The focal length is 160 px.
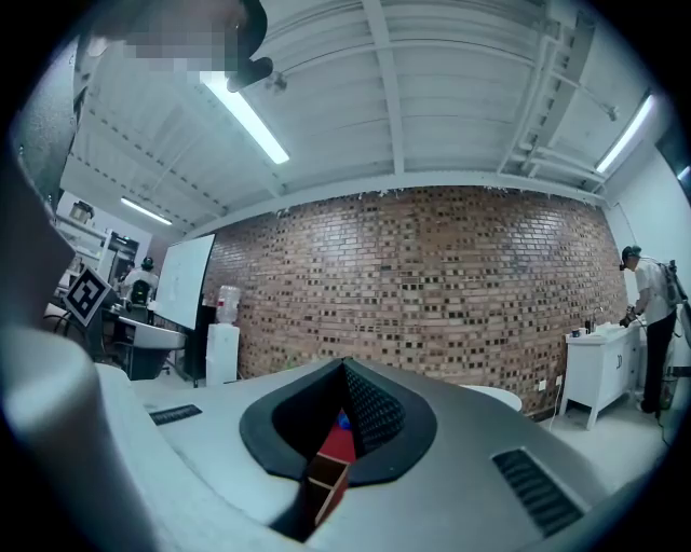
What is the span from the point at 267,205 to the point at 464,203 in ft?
9.86

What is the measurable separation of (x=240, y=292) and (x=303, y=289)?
1045 millimetres

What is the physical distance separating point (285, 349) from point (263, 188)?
8.885 ft

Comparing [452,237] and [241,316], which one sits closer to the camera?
[452,237]

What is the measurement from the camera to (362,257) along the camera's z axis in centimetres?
183.6

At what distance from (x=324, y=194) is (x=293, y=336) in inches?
78.80

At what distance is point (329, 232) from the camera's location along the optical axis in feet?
6.74

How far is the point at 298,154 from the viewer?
2.00m

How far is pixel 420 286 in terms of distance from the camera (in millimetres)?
1568

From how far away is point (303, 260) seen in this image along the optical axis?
2054 mm

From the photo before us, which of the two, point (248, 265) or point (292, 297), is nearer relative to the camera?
point (292, 297)

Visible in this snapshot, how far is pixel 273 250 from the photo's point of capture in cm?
225.4

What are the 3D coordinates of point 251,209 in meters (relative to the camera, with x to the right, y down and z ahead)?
(-1.764, -1.216, 2.713)

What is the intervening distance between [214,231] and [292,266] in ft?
8.34

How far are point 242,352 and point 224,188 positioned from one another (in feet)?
9.62

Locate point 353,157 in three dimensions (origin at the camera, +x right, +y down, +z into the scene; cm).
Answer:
(13.1, -168.3, 206.3)

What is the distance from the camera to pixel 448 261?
154.2cm

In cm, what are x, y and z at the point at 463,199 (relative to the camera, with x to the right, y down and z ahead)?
(147.5, -91.9, 165.1)

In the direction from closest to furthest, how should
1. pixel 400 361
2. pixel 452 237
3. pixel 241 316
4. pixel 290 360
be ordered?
pixel 400 361 → pixel 452 237 → pixel 290 360 → pixel 241 316

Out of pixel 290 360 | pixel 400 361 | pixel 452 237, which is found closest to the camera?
pixel 400 361

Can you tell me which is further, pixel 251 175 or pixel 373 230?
pixel 251 175

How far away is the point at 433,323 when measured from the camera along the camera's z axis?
56.59 inches

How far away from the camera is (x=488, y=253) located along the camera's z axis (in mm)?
1423
